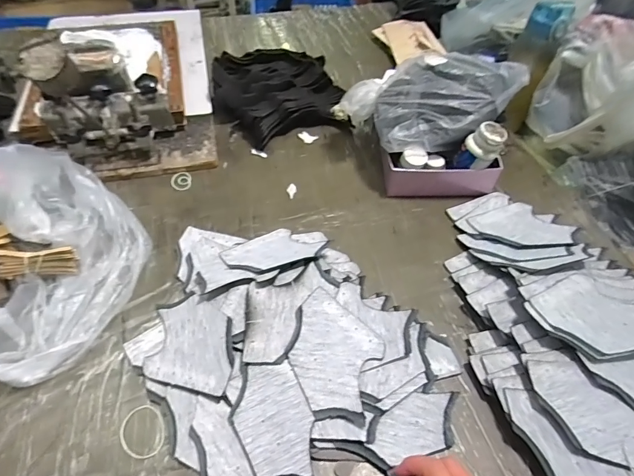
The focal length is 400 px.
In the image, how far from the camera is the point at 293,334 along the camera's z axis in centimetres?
45.7

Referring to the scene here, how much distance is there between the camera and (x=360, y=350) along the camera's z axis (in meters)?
0.451

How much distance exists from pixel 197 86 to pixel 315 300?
540 millimetres

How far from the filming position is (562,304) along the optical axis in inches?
18.60

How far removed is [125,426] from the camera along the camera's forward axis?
0.416 metres

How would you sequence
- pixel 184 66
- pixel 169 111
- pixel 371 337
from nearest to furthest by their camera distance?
pixel 371 337 < pixel 169 111 < pixel 184 66

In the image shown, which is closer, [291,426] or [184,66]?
[291,426]

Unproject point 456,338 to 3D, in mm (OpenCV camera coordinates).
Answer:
(171, 124, 495)

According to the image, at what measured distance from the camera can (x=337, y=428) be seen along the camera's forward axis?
16.10 inches

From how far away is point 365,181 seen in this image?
0.677m

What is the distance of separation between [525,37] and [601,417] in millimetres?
605

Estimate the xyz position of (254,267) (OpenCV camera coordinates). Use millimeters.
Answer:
(-80, 38, 512)

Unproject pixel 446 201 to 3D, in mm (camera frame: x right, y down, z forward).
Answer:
(208, -59, 652)

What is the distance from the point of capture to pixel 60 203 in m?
0.555

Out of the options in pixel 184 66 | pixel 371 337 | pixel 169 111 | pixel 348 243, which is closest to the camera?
pixel 371 337

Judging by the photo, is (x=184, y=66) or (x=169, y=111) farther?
(x=184, y=66)

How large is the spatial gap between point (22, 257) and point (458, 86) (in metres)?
0.636

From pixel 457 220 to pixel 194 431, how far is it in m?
0.455

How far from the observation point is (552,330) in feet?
1.472

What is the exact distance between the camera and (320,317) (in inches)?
18.43

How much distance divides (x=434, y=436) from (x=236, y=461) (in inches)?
7.99

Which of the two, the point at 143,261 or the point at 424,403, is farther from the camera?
the point at 143,261

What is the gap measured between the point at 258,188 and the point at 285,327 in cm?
27.0
